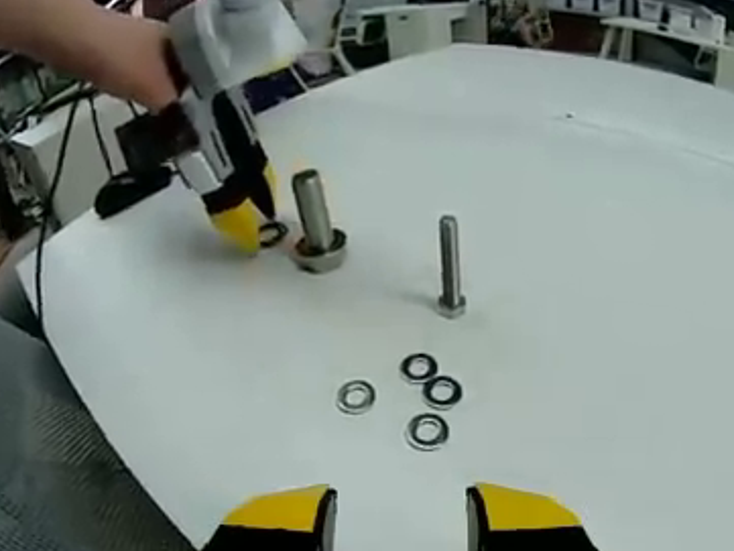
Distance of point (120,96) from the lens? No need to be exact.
Somewhere near 23 cm.
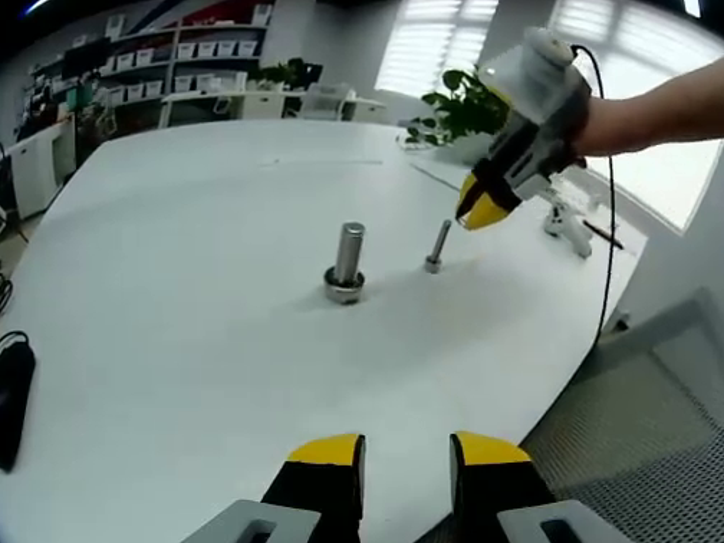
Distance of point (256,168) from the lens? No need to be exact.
Somewhere near 52 cm.
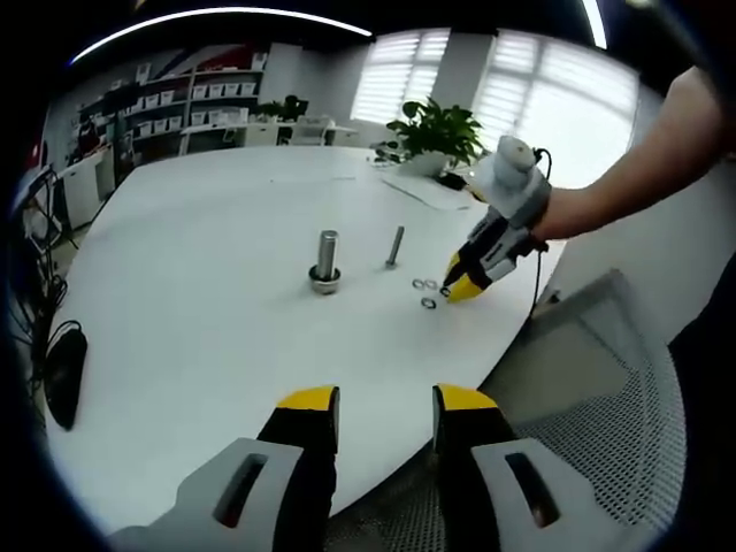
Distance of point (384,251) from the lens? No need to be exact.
Somewhere near 37 cm.
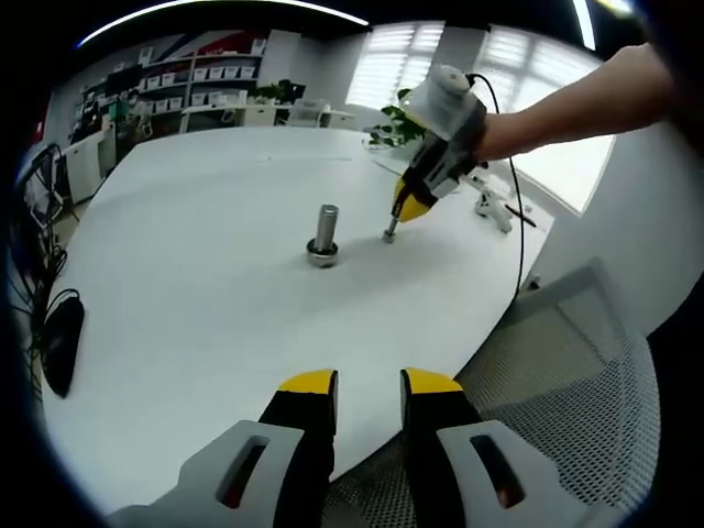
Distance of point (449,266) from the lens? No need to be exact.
Somewhere near 34 cm.
